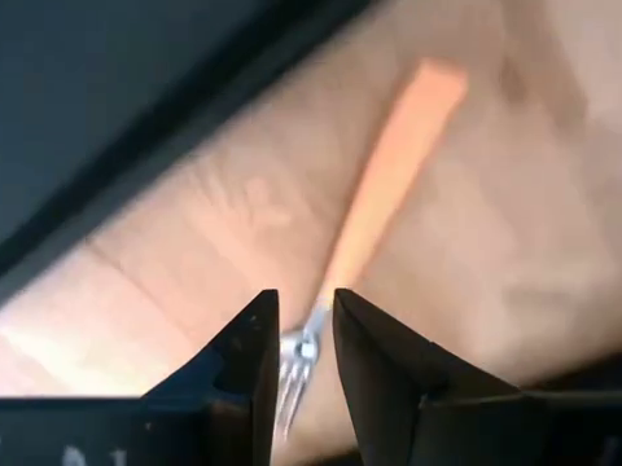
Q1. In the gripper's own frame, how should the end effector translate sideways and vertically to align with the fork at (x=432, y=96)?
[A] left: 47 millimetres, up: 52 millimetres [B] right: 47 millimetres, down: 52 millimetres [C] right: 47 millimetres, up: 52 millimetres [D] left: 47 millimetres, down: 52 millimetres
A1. C

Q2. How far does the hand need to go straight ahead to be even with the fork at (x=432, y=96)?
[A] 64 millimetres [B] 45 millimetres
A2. A

